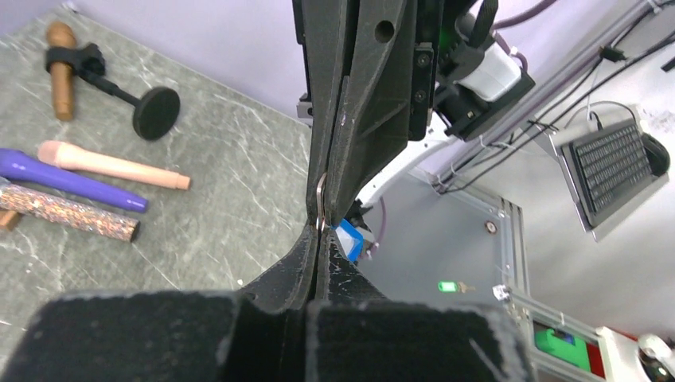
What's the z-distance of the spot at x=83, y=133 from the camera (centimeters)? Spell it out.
Sixty-four centimetres.
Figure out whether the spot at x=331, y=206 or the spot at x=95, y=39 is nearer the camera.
The spot at x=331, y=206.
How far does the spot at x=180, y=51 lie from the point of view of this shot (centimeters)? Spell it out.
Eighty-three centimetres.
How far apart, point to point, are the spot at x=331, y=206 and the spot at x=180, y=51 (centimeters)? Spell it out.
Eighty-seven centimetres.
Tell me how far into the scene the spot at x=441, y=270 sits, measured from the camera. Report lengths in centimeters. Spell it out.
Seventy-nine centimetres.
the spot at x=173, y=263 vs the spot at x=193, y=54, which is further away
The spot at x=193, y=54.
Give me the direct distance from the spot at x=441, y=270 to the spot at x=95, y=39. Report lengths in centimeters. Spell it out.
Ninety-four centimetres.
